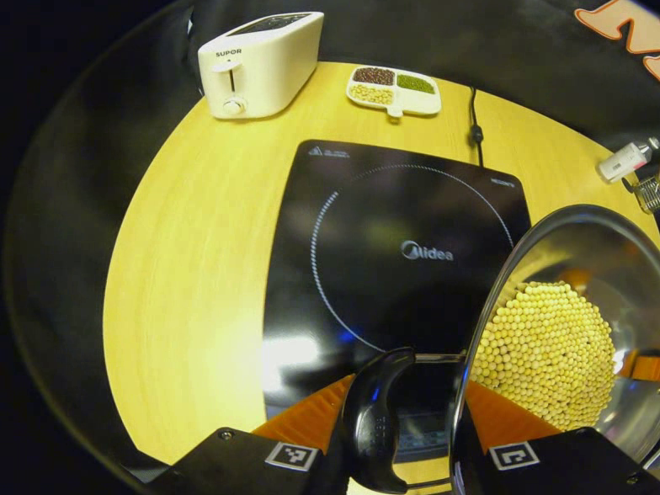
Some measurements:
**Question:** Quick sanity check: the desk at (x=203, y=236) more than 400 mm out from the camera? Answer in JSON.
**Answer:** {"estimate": false}

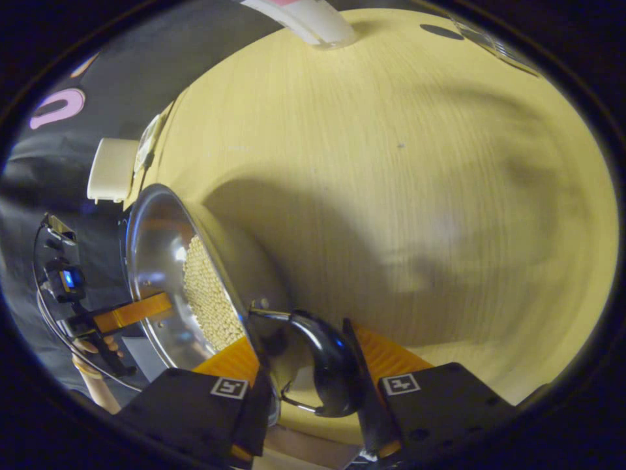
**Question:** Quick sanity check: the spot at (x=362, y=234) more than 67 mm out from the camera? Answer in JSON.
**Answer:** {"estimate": true}

